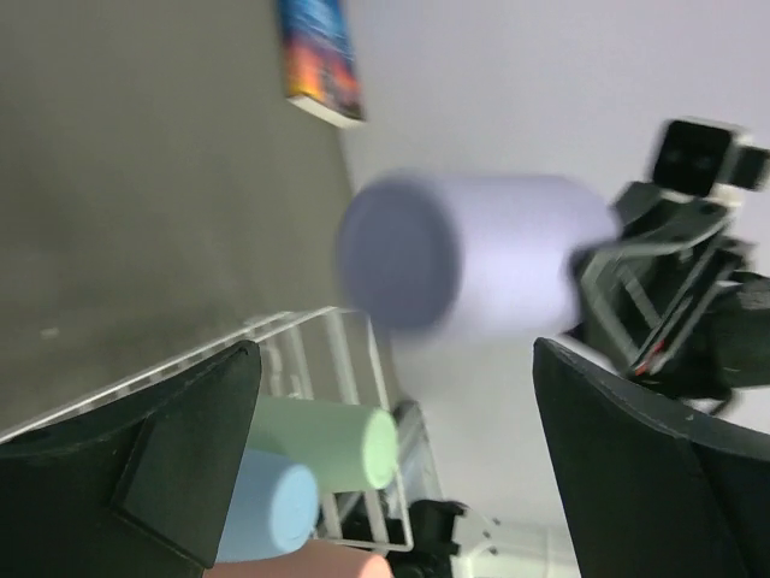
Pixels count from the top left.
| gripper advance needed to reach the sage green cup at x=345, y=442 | 5.4 centimeters. |
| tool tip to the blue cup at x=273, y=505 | 18.5 centimeters. |
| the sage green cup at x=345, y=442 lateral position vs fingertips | 3.5 centimeters left. |
